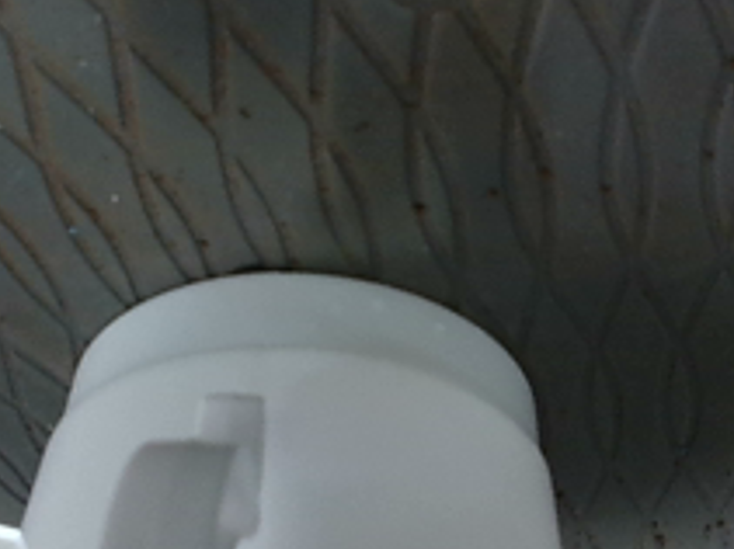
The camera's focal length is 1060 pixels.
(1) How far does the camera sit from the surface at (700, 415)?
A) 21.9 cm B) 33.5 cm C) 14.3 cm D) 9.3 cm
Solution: C)
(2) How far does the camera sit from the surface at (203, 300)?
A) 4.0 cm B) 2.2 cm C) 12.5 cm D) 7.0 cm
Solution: C)
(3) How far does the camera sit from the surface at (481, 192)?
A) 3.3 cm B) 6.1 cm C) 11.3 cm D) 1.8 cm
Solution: C)
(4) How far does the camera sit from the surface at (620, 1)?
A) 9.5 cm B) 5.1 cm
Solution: A)
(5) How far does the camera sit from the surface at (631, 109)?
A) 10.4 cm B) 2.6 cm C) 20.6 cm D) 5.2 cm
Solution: A)
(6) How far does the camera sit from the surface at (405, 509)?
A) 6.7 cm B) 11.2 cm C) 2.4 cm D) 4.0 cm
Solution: B)
